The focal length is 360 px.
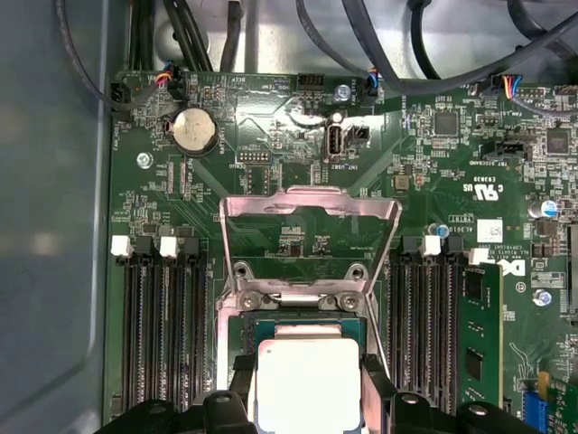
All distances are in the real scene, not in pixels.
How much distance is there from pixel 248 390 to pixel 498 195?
0.487ft

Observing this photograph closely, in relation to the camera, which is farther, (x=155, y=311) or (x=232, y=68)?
(x=232, y=68)

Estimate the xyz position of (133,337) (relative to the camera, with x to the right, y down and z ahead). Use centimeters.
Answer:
(-7.0, 5.3, 16.3)

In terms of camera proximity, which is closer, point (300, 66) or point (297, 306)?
point (297, 306)

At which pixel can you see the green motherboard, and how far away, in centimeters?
(298, 118), 17.4 centimeters

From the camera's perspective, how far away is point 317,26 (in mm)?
190

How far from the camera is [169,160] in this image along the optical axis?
0.170 m

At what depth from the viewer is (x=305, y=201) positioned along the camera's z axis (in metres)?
0.117

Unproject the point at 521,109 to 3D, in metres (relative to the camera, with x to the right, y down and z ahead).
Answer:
(0.118, -0.056, 0.179)

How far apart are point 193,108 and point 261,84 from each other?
3.5 cm

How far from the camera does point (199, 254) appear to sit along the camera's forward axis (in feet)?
0.510

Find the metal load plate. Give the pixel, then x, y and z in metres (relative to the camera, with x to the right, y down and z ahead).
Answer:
(312, 212), at (0.012, -0.004, 0.172)

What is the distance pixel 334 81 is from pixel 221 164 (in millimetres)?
68

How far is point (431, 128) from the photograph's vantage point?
17.7 centimetres

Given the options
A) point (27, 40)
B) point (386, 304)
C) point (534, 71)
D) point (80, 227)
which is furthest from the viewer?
point (534, 71)

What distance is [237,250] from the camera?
170 millimetres

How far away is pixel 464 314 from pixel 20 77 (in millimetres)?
195

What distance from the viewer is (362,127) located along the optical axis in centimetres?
16.4

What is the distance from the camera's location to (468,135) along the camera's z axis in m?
0.177
